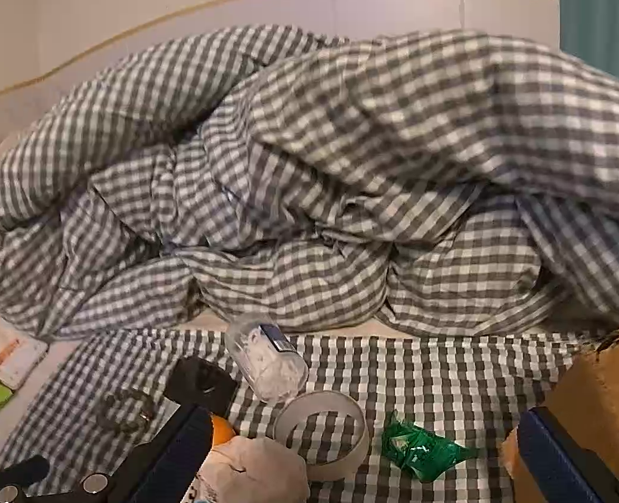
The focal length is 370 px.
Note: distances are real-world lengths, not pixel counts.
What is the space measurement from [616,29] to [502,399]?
4.573 ft

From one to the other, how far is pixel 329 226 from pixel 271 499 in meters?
0.268

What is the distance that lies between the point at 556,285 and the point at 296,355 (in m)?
0.288

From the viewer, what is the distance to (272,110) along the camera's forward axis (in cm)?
34.1

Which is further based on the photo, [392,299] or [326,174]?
[392,299]

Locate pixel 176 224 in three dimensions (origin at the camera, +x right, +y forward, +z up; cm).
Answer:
(-17.7, 46.8, 3.9)

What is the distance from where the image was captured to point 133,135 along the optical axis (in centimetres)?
42.3

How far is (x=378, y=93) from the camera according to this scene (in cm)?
29.9

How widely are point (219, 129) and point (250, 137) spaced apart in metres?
0.108

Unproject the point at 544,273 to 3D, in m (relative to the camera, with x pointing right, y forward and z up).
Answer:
(0.243, 0.330, -0.017)

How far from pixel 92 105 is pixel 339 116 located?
0.304 meters

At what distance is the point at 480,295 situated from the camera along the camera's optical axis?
35.3 centimetres

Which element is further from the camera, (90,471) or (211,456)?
(90,471)

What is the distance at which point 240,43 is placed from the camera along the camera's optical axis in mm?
436

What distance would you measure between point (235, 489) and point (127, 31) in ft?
4.984

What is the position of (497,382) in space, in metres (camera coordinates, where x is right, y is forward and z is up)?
(0.183, 0.313, -0.127)

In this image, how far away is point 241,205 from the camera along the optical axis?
1.329 feet

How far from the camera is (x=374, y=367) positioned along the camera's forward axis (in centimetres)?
36.3

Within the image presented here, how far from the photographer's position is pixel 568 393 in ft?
0.530

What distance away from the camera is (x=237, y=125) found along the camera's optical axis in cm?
41.3

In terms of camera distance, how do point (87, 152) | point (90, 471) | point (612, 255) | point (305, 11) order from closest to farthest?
point (612, 255), point (90, 471), point (87, 152), point (305, 11)

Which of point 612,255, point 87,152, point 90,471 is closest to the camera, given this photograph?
point 612,255

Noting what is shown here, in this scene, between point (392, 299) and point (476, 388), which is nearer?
point (476, 388)
